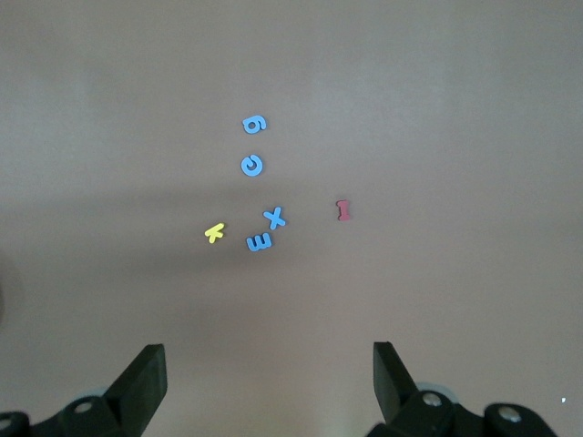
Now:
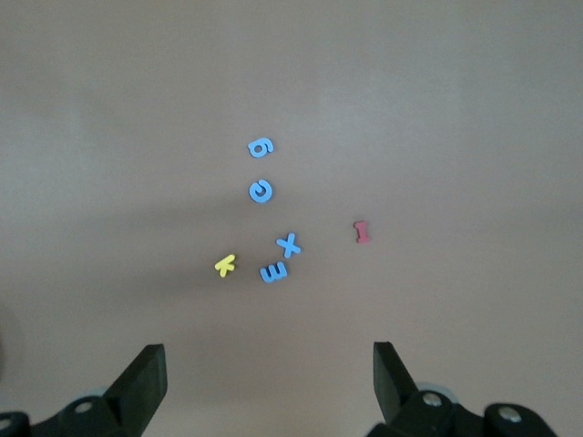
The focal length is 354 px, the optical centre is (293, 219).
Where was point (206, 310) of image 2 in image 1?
[194, 274]
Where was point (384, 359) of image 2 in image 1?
on the gripper
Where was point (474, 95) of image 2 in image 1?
[457, 89]
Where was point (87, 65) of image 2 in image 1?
[95, 33]
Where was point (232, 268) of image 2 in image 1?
[221, 235]
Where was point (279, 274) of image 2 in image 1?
[264, 244]
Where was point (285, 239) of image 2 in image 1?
[272, 212]
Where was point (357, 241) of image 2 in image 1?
[338, 219]
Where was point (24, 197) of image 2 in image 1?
[29, 155]
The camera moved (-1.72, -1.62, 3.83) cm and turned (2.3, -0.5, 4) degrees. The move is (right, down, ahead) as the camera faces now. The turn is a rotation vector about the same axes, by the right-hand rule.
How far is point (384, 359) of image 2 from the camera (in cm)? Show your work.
Match in image 1: it moves with the camera, so can't triangulate
Estimated depth: about 13.2 cm
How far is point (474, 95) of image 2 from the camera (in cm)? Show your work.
Match in image 1: (457, 89)
Lens distortion: small
With the camera's turn undone = (457, 89) rotated by (-2.3, 0.5, -4) degrees = (449, 93)
Parallax in x = 449 - 474 = -25 px
Pixels from centre = 449 - 293 = 156 px
Depth = (focal length * move right - pixels from centre * move ahead) / parallax = (354 * (-1.72) - 156 * 3.83) / (-25) = (-608.88 - 597.48) / (-25) = -1206.36 / (-25) = 48.3 cm
